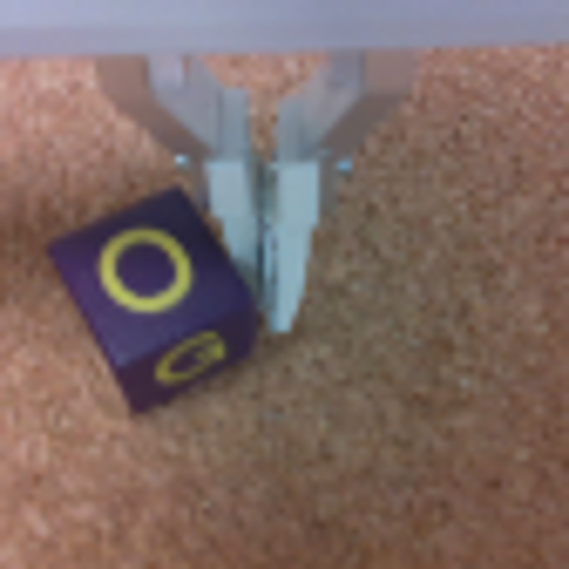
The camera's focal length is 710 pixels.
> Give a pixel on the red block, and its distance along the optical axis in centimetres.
No red block in view.
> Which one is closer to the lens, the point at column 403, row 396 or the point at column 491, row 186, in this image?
The point at column 403, row 396.
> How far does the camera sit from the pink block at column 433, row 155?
Not in the image.
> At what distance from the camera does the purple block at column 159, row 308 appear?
14.5 centimetres.
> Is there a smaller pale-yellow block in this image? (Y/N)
N.
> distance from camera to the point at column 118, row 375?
14.6 centimetres.
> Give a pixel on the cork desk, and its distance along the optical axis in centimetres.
column 423, row 443, 17.9 centimetres
